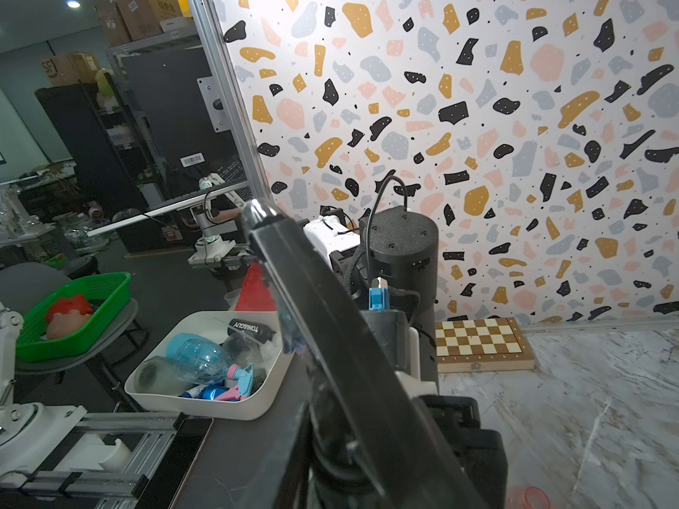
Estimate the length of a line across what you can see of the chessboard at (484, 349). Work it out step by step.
Actual span ~ 11.9 cm
Edge pixels: (483, 319), (485, 370)
Apparent span = sqrt((485 - 483)**2 + (370 - 319)**2) = 51 px
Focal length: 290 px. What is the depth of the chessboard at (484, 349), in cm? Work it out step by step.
Distance from the camera = focal length * actual span / apparent span = 290 * 11.9 / 51 = 67.7 cm
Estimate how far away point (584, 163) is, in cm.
59.8
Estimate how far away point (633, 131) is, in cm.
56.2
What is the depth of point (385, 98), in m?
0.583
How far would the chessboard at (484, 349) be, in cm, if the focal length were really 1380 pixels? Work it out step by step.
Distance from the camera = focal length * actual span / apparent span = 1380 * 11.9 / 51 = 322.0 cm
